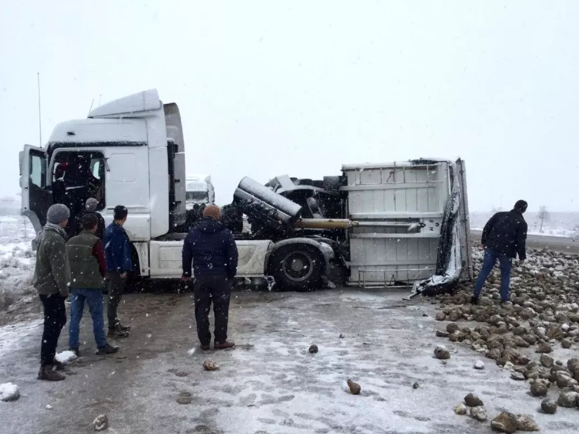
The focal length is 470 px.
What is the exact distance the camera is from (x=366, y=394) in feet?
13.0

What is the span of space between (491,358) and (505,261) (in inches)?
118

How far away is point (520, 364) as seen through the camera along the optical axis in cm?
463

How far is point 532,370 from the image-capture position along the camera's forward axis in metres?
4.31

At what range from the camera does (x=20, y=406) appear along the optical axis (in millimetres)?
3792

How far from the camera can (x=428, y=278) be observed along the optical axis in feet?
29.4

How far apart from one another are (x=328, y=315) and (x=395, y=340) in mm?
1554

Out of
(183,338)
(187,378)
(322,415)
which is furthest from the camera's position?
(183,338)

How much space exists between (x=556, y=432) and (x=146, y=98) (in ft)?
25.3

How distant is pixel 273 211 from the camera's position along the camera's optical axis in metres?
8.97

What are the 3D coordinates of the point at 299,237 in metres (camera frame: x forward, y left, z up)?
(9.38, -0.19, -0.40)

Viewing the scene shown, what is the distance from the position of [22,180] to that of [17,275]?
5262 millimetres

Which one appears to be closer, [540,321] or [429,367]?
[429,367]

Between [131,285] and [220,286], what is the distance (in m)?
4.95

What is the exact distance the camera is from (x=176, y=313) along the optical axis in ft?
23.9

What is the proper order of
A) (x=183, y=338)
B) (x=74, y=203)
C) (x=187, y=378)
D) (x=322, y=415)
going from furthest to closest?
(x=74, y=203) > (x=183, y=338) > (x=187, y=378) > (x=322, y=415)

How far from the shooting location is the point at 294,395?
155 inches

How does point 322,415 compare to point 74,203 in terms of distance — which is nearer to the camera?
point 322,415

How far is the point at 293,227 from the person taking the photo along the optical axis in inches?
355

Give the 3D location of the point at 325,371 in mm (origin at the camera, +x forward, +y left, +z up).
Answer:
(4525, -347, -1487)

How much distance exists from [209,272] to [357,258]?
181 inches

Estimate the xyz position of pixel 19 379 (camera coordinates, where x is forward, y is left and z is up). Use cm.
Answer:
(439, 255, -154)
